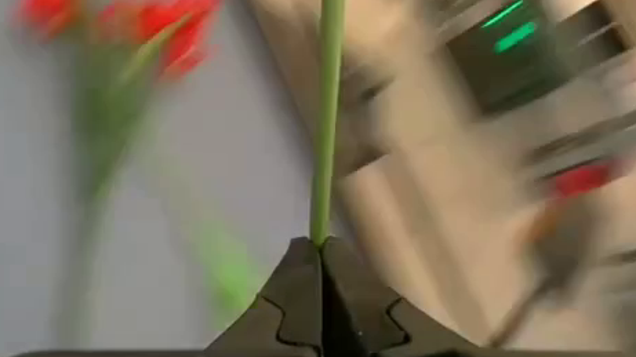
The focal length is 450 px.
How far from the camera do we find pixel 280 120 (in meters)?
0.41

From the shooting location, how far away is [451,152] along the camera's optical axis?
228.2 cm

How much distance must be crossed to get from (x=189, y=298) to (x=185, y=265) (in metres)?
0.02

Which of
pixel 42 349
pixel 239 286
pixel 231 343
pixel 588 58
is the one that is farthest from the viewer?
pixel 588 58

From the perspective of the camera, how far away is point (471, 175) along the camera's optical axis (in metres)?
2.32

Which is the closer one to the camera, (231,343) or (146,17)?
(231,343)

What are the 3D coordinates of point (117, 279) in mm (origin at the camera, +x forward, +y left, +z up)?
(261, 123, -62)

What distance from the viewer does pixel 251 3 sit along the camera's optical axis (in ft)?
1.36

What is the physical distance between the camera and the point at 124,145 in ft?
0.95

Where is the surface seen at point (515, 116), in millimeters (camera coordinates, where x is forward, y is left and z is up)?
(2635, -1110, 352)

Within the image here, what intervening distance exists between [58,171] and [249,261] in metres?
0.14

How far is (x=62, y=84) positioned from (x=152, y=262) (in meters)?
0.13

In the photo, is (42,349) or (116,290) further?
(116,290)

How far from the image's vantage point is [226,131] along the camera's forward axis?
0.36 m

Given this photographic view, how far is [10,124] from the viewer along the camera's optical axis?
0.815 feet

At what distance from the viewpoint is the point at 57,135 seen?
26.5 centimetres

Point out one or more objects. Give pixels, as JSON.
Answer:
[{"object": "thin green stem", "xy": [329, 86]}]

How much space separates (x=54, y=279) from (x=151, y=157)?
0.338 ft
